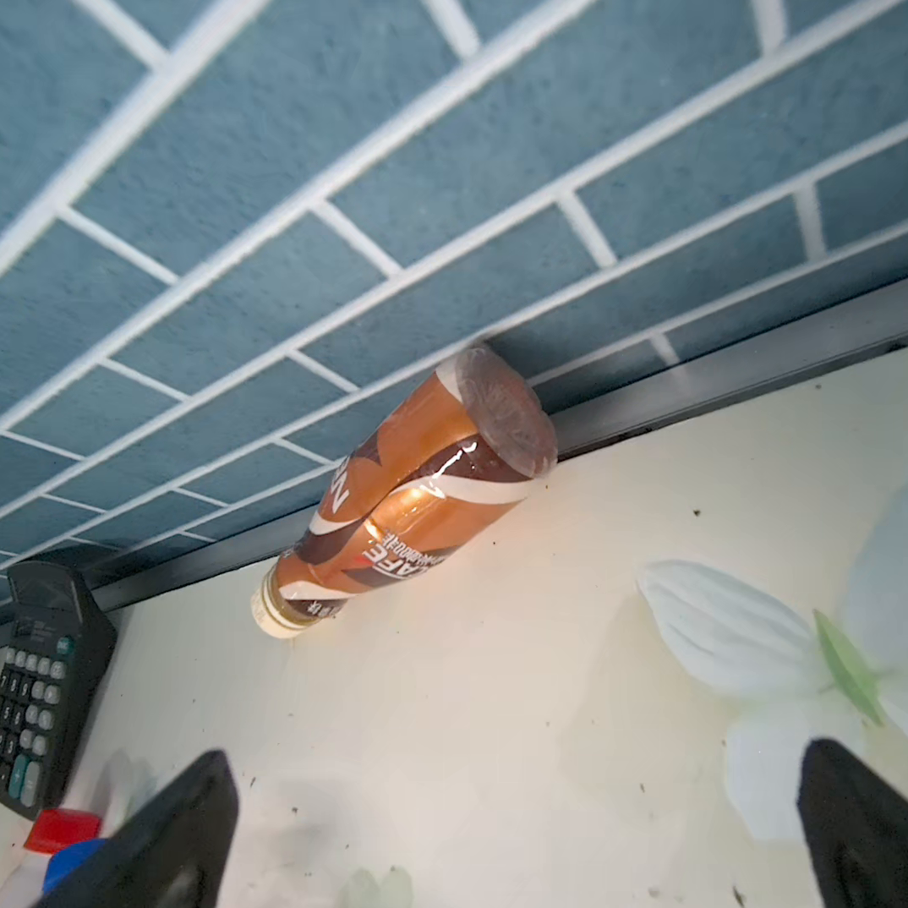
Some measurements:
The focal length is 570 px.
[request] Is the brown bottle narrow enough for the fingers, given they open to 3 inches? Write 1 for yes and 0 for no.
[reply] 1
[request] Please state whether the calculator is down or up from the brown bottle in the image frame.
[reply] down
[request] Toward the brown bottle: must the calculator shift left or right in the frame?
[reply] right
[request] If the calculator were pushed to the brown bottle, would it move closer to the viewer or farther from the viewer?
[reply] closer
